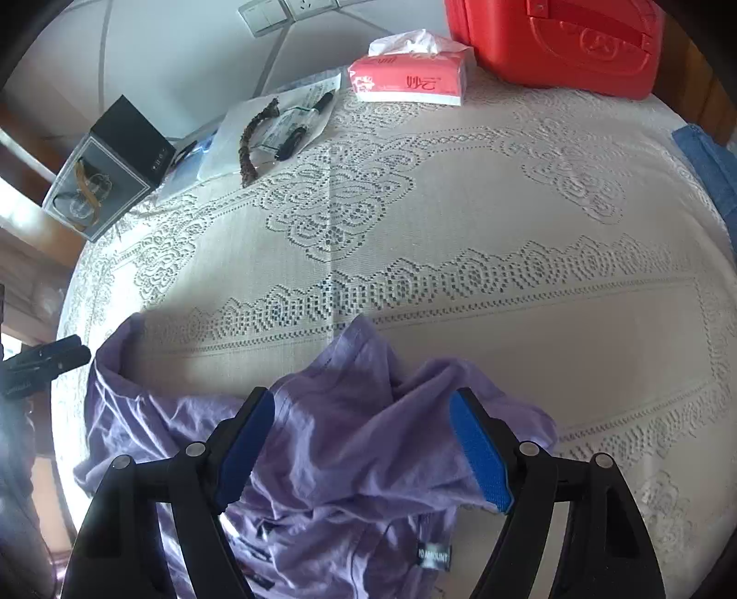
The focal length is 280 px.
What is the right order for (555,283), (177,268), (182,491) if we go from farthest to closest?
1. (177,268)
2. (555,283)
3. (182,491)

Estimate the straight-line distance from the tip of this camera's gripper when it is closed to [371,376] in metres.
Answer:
0.029

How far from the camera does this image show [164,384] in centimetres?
21.9

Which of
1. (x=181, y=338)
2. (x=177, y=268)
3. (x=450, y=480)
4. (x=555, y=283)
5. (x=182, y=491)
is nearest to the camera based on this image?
(x=182, y=491)

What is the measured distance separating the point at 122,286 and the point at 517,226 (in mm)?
477

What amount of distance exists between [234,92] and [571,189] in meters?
0.646

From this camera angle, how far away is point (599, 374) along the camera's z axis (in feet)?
0.430

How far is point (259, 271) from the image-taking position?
0.731ft

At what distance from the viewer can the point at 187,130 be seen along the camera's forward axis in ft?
1.583

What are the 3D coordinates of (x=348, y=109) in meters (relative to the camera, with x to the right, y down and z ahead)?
(-0.018, -0.239, 0.268)

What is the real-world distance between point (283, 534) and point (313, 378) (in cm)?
11.0

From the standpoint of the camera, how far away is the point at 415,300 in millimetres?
180

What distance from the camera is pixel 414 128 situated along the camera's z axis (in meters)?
0.231

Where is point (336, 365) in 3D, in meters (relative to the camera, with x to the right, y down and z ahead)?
(-0.016, 0.031, 0.164)

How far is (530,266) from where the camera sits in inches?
6.50

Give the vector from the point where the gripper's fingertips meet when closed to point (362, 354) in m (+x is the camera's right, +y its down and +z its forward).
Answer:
(-0.001, -0.013, 0.033)

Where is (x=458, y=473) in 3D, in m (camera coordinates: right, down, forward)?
(0.046, 0.078, 0.116)

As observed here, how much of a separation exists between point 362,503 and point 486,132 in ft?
1.011

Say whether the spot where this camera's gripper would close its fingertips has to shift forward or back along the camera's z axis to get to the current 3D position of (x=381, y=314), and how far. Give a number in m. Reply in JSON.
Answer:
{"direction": "forward", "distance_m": 0.054}

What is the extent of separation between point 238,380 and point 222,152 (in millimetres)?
300

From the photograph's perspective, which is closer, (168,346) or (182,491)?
(182,491)

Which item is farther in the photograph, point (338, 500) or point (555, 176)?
point (555, 176)

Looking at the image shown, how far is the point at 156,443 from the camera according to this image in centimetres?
16.5

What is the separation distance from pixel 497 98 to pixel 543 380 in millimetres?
295

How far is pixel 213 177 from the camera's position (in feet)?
0.968

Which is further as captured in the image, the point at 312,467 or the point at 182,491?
the point at 312,467

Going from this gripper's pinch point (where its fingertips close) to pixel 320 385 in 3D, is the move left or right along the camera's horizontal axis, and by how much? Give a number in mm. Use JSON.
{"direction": "left", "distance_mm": 26}
